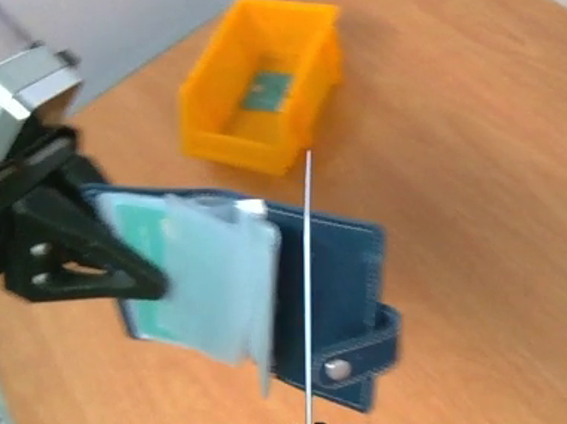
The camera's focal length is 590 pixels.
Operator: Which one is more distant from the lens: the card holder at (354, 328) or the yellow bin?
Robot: The yellow bin.
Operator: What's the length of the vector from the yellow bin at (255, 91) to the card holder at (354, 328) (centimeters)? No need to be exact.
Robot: ~46 centimetres.
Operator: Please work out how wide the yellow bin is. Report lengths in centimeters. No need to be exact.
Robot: ~14 centimetres.
